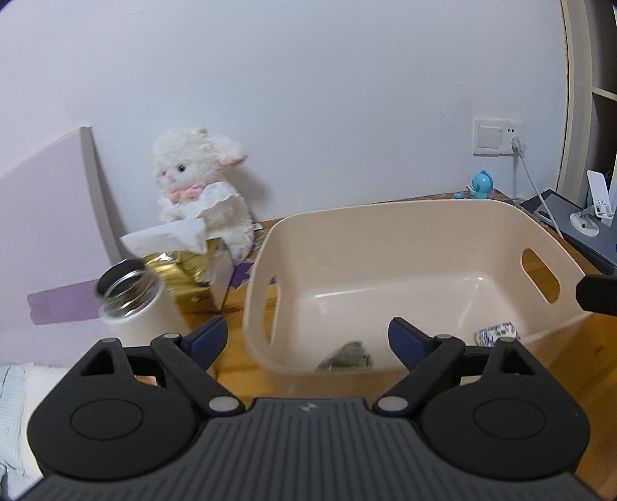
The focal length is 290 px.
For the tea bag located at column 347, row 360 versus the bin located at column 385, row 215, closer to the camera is the tea bag.
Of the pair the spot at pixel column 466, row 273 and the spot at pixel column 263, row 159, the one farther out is the spot at pixel column 263, row 159.
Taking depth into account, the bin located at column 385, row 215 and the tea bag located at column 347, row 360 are 0.159 metres apart.
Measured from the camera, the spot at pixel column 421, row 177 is 0.556 metres away.
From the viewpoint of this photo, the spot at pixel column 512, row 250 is 0.282 metres away.
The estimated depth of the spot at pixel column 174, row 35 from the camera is 0.335 metres.
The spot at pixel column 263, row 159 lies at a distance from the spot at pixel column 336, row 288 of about 0.276 metres.
